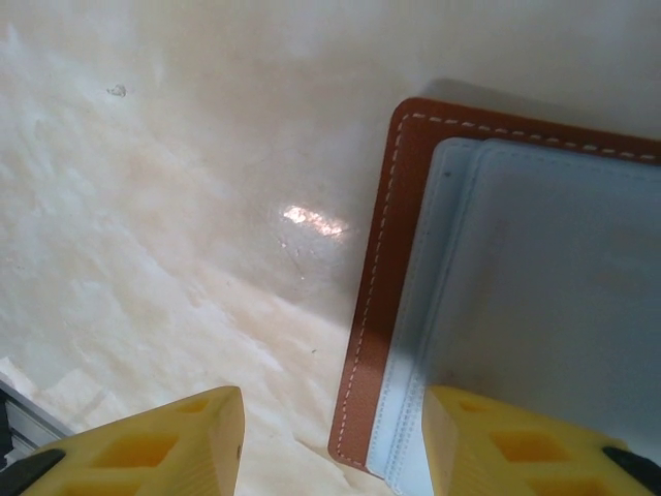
What's the distance to the card holder located at (537, 269) from the camera position in metres? Leave out the unit.
0.081

Guess how far the point at (61, 140) is from the lens. I need it in metres. Leave out the unit.
0.132

Quick one: depth of the point at (247, 25) in metres? Leave out the unit.
0.093

In this picture, how far from the camera is the point at (401, 435) in metres? Leave out the unit.
0.109

Please determine how far apart the point at (604, 351) and the card holder located at (537, 269) are. I need it in metres. Leave out the unit.
0.023

the camera and the point at (604, 351) less than 0.05 meters apart? (Y/N)
N

The point at (381, 173) and the point at (232, 250): which one is nearer to the camera?
point at (381, 173)

What's the distance to the point at (469, 320) from the camera position in metres? Leave out the unit.
0.089

